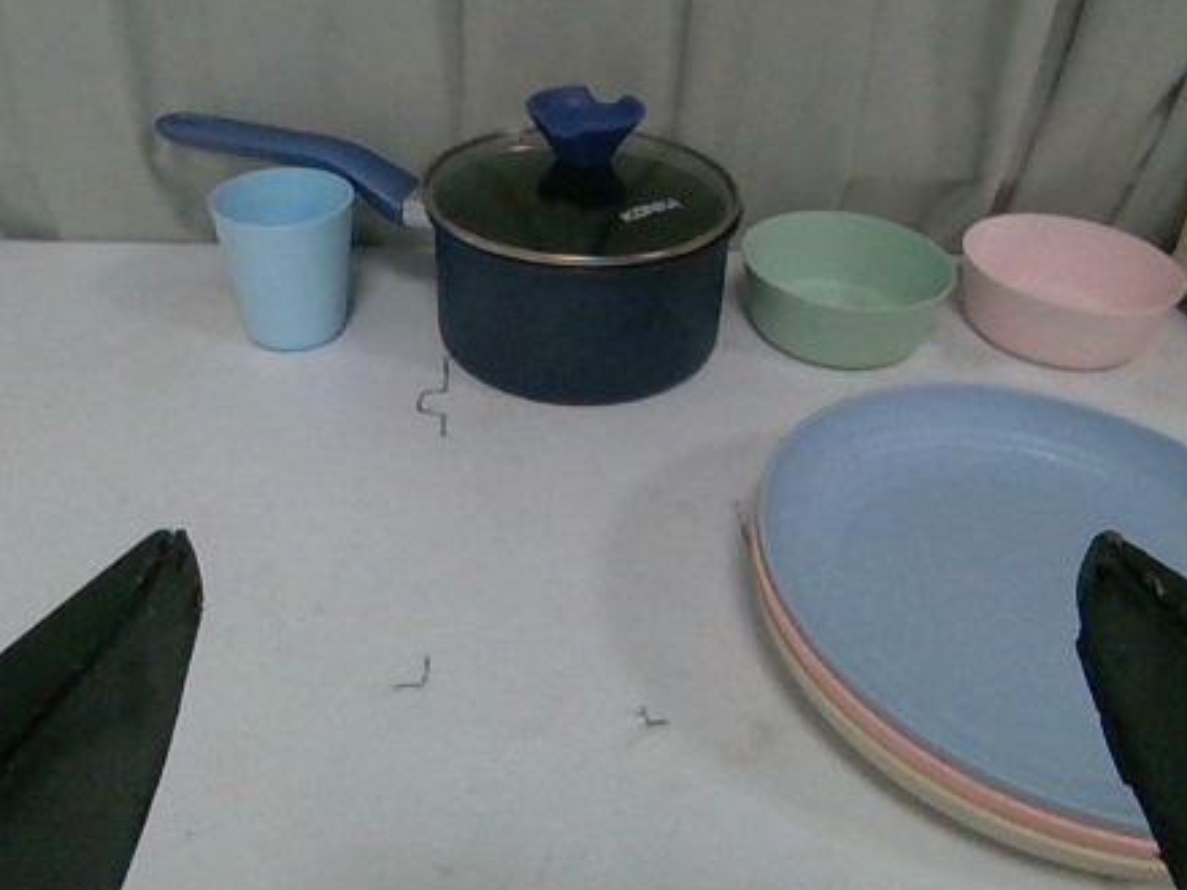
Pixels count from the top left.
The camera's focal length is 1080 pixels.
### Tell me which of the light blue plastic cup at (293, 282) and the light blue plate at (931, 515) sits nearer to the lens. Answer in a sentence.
Of the two, the light blue plastic cup at (293, 282) and the light blue plate at (931, 515), the one nearest the camera is the light blue plate.

